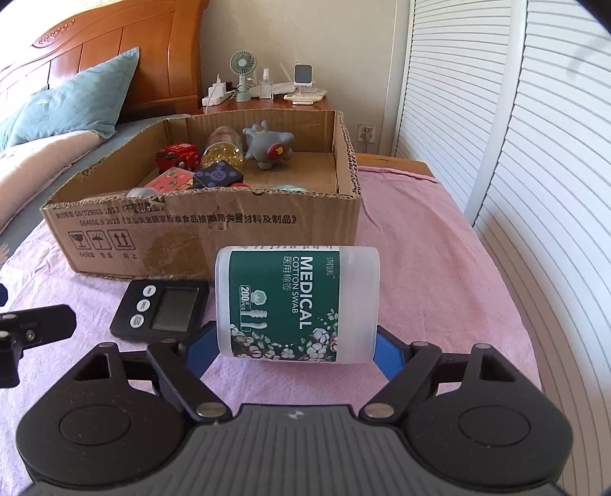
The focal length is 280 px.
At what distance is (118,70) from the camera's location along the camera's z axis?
29.47 inches

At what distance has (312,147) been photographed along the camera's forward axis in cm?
37.0

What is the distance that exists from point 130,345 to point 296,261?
137mm

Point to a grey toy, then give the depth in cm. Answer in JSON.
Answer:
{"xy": [267, 147], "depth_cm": 29.7}

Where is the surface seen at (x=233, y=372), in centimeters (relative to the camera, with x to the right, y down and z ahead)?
(-3.8, 6.6, 15.9)

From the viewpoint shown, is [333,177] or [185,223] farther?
[333,177]

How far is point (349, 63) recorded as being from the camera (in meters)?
0.996

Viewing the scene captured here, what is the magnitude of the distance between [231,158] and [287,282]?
0.731 feet

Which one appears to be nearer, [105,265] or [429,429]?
[429,429]

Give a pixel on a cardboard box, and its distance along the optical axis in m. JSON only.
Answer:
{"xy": [214, 237], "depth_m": 0.173}

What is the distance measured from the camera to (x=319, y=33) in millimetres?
904

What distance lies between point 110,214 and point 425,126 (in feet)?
3.273

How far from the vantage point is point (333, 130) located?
0.353 metres

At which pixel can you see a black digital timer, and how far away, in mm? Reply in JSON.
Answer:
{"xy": [162, 309], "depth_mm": 182}

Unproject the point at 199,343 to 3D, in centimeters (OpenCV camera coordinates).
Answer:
(-3.9, 3.2, 10.4)

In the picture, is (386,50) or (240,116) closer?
(240,116)

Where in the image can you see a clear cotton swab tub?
(298, 305)

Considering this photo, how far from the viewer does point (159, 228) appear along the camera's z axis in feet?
0.563

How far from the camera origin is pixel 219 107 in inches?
35.31

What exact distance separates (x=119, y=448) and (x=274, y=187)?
10.69 inches

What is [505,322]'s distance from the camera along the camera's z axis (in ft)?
0.576
